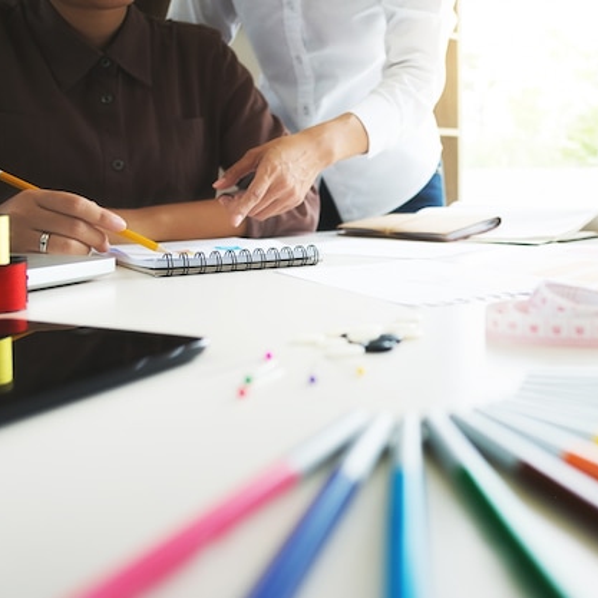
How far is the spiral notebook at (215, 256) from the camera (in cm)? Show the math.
Endpoints: (118, 263), (319, 251)
True span ≈ 21.3 cm
Span in the image = √((319 - 118)² + (263 - 251)²) = 201 px
Focal length ≈ 770 px
Depth = focal length · true span / span in the image = 770 · 21.3 / 201 = 81.6 cm
